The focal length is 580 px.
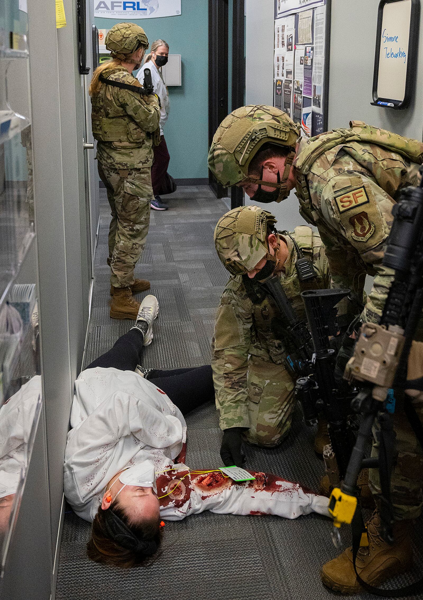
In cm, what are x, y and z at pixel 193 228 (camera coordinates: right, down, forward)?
(-16, -65, 532)

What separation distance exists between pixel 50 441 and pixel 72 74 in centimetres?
160

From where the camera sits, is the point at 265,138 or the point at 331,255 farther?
the point at 331,255

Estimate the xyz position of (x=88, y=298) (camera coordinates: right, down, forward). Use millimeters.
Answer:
(-715, -9, 3410)

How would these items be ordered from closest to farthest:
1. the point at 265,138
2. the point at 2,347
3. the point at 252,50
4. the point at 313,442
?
the point at 2,347, the point at 265,138, the point at 313,442, the point at 252,50

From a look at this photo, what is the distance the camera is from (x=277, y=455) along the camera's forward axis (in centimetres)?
212

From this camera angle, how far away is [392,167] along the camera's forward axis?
1.43 metres

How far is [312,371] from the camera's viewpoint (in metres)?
1.81

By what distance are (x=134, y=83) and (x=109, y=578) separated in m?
2.50

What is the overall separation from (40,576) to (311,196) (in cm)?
107

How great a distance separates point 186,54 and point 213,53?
33 centimetres

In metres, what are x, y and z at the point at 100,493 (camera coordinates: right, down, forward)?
(-0.33, 0.57, 1.74)

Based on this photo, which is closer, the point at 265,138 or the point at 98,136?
the point at 265,138

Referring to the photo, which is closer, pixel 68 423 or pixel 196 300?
pixel 68 423

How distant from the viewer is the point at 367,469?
6.27 feet

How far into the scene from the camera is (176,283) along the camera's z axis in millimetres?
3936

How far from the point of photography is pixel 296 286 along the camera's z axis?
6.89 feet

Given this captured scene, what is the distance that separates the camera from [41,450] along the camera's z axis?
4.44 feet

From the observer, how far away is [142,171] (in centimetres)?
336

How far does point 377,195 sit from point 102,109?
2.33 meters

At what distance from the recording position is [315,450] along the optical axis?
2117 millimetres

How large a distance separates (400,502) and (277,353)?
787 mm

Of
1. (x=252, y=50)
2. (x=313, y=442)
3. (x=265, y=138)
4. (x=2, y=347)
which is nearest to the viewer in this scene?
(x=2, y=347)
